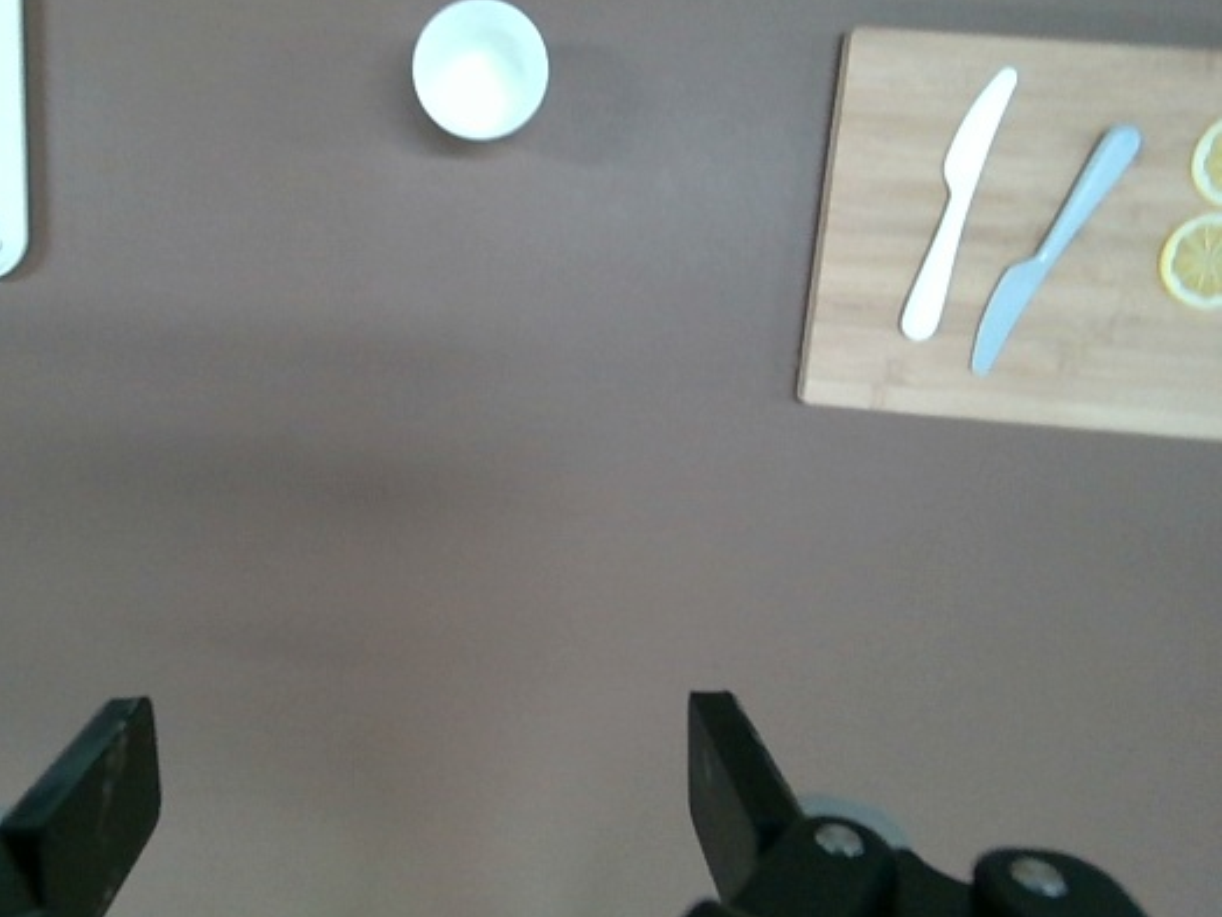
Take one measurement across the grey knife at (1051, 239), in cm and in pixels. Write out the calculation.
Actual size ≈ 16.5 cm
Edges: (972, 357), (1128, 127)
Size in pixels = √((1128 - 972)² + (357 - 127)²) = 278 px
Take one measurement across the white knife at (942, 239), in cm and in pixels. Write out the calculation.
Actual size ≈ 16.6 cm
Edges: (911, 336), (994, 78)
Size in pixels = √((994 - 911)² + (336 - 78)²) = 271 px
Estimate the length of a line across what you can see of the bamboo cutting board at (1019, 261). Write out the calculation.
Actual size ≈ 23.8 cm
Edges: (1009, 420), (1035, 41)
Size in pixels = √((1035 - 1009)² + (420 - 41)²) = 380 px
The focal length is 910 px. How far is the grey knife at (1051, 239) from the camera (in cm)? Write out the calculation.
Depth = focal length × actual size / size in pixels = 910 × 16.5 / 278 = 54.0 cm
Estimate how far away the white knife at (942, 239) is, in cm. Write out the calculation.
Depth = focal length × actual size / size in pixels = 910 × 16.6 / 271 = 55.7 cm
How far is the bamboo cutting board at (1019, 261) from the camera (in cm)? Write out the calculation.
Depth = focal length × actual size / size in pixels = 910 × 23.8 / 380 = 57.0 cm
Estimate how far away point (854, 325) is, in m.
0.582
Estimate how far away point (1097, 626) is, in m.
0.615
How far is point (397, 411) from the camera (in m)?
0.622
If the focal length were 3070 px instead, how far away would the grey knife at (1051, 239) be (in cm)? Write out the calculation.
Depth = focal length × actual size / size in pixels = 3070 × 16.5 / 278 = 182.2 cm
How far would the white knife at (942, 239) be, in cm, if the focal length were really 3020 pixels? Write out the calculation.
Depth = focal length × actual size / size in pixels = 3020 × 16.6 / 271 = 185.0 cm
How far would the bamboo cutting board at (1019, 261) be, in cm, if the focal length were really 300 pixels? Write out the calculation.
Depth = focal length × actual size / size in pixels = 300 × 23.8 / 380 = 18.8 cm
